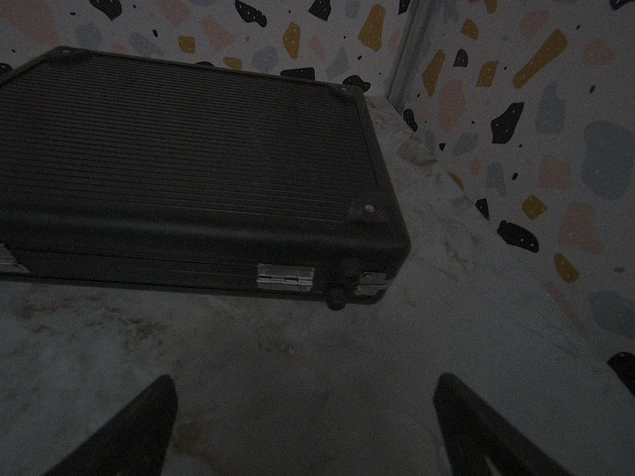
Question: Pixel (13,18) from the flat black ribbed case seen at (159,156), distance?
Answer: around 0.350 m

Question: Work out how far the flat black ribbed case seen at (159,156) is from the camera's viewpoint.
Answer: around 0.161 m

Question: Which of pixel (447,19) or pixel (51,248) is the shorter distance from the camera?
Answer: pixel (51,248)

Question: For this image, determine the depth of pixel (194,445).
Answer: around 0.127 m

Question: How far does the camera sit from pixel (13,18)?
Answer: around 0.297 m

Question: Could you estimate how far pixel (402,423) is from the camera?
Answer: around 0.148 m

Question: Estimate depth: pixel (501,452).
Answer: around 0.068 m

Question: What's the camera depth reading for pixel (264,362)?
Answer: around 0.155 m

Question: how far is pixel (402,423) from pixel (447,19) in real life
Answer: around 0.450 m

